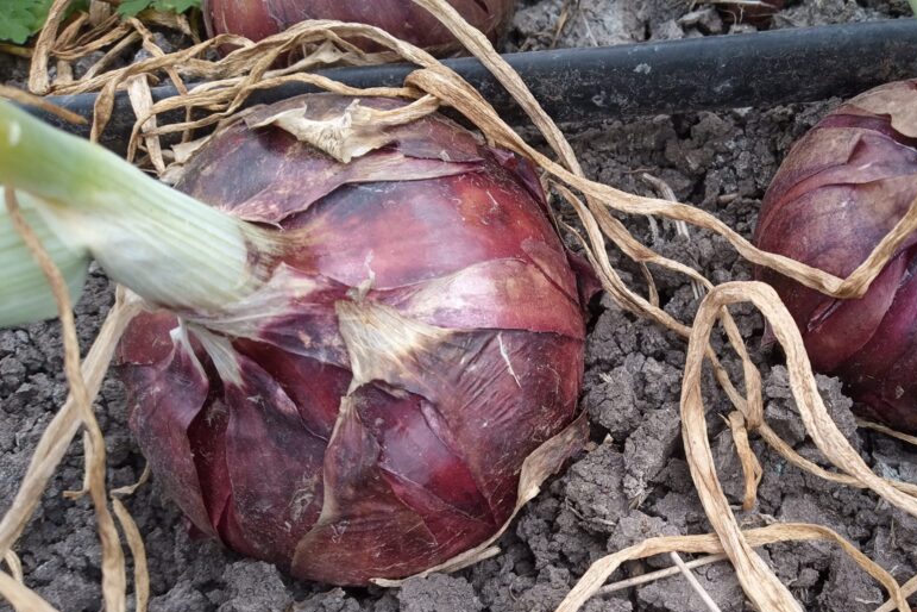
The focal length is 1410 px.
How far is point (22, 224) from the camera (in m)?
0.25
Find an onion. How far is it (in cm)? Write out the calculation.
Pixel: (364, 353)
Edges: (251, 554), (481, 148)
Span in the image = √((481 - 251)² + (554 - 148)²) = 467 px
True span ≈ 9.5 cm
Depth = focal length × true span / span in the image = 1410 × 9.5 / 467 = 28.7 cm
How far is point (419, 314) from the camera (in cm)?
27.7
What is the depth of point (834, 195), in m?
0.31
